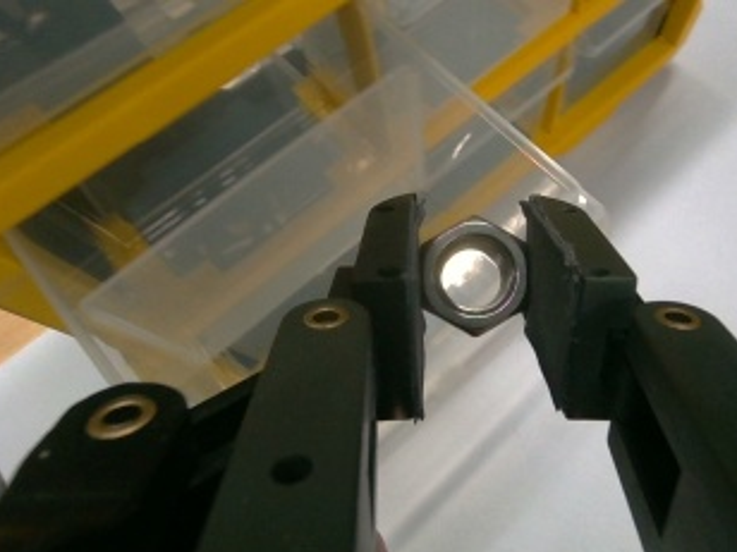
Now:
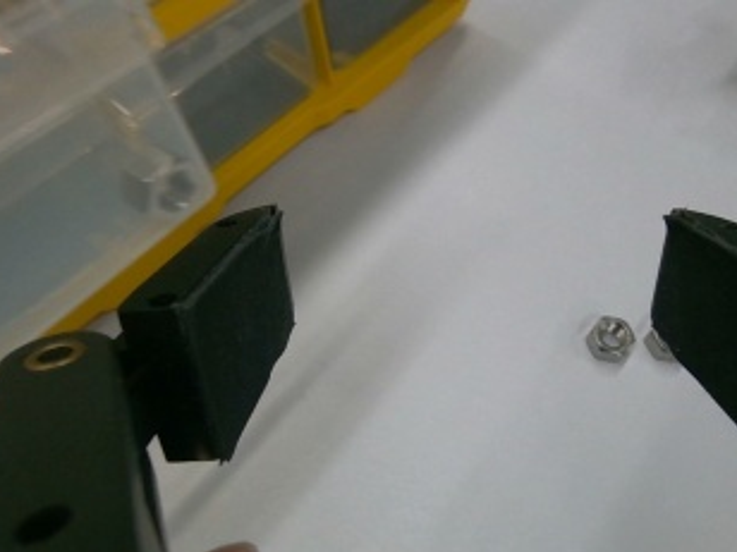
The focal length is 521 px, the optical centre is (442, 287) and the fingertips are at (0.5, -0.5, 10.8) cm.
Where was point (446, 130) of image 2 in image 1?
[650, 181]
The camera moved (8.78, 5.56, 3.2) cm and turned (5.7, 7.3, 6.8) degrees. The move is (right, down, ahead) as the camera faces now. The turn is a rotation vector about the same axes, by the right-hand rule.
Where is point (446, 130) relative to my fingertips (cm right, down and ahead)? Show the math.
In image 1: (650, 181)
Lens distortion: small
Corrected for the turn = (650, 181) rotated by (-5.7, -7.3, -6.8) degrees = (564, 218)
Disparity in x = 564 - 446 = 118 px
Pixels from centre = 564 - 442 = 122 px
Depth = (focal length * move right - pixels from centre * move ahead) / disparity = (521 * 8.78 - 122 * 3.2) / 118 = (4574.38 - 390.4) / 118 = 4183.98 / 118 = 35.5 cm
Right of the camera = (x - centre x) * depth / focal length = (446 - 442) * 35.5 / 521 = 0.3 cm
Down from the camera = (y - centre y) * depth / focal length = (130 - 287) * 35.5 / 521 = -10.7 cm
From the fingertips = (right, down, depth) - fingertips = (0.3, -10.7, 35.5) - (0.5, -0.5, 10.8) = (-0.2, -10.2, 24.7) cm
Would the fingertips close on that exact spot? no
